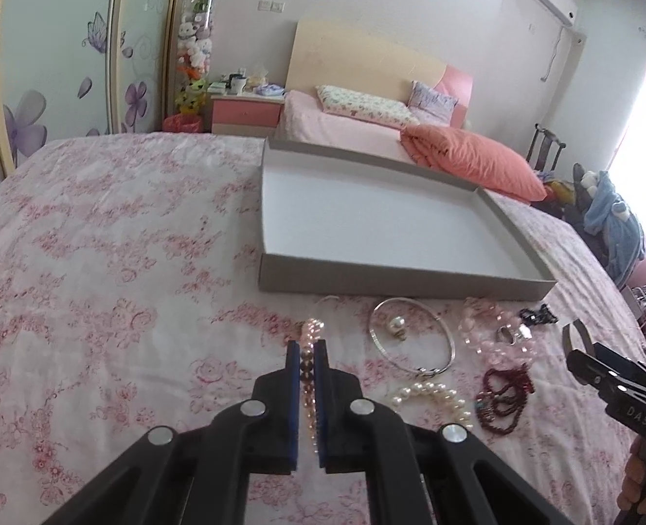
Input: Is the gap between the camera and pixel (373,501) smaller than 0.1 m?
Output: Yes
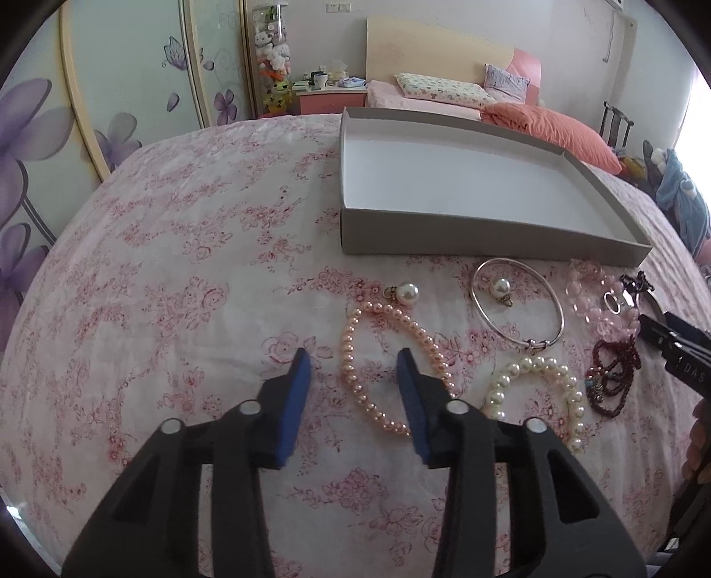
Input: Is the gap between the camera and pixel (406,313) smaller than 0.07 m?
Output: No
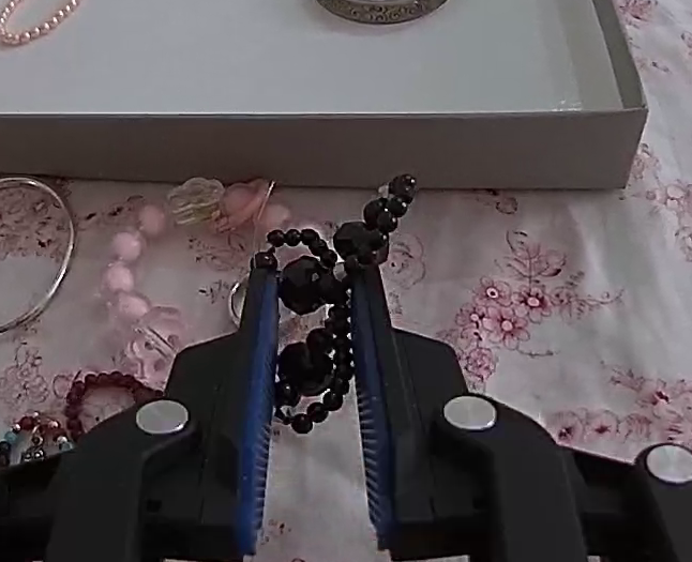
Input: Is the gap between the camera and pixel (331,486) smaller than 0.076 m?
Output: No
